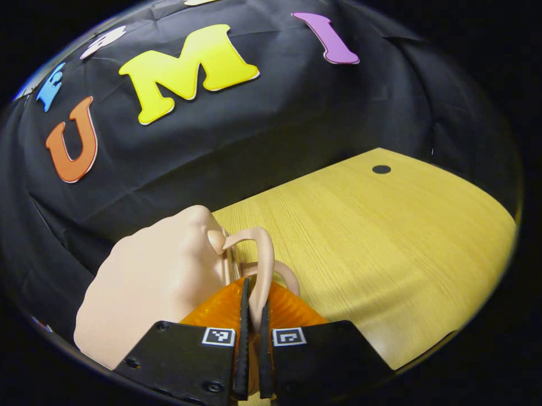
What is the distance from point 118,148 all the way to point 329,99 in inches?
22.72

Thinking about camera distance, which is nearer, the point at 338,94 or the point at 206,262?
the point at 206,262

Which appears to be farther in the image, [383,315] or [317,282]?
[317,282]

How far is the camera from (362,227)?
27.1cm

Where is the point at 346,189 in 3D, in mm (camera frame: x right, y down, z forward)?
(171, -36, 379)

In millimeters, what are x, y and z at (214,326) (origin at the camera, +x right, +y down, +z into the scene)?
(-29, 75, 71)

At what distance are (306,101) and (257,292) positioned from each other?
1.519 ft

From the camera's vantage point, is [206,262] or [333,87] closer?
[206,262]

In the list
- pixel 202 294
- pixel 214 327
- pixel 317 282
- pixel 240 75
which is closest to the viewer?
pixel 214 327

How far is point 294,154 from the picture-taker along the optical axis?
1.475 ft

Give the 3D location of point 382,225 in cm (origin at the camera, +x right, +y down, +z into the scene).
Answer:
(18.7, 4.1, 25.5)

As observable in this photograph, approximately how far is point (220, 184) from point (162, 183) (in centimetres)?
15.5

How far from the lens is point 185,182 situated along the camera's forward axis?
41.4cm

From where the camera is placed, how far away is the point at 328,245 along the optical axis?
0.875ft

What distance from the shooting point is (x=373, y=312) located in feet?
0.47

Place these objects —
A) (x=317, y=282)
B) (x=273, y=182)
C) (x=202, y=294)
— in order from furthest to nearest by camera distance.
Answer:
(x=273, y=182)
(x=317, y=282)
(x=202, y=294)

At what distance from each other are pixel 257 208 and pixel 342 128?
345 millimetres

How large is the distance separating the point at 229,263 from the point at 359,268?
0.17 meters

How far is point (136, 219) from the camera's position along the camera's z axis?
425mm

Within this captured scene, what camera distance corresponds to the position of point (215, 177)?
16.87 inches

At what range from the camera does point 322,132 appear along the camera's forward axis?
43.1 centimetres

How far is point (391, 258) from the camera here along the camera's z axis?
19.7cm

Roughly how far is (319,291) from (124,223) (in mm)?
568
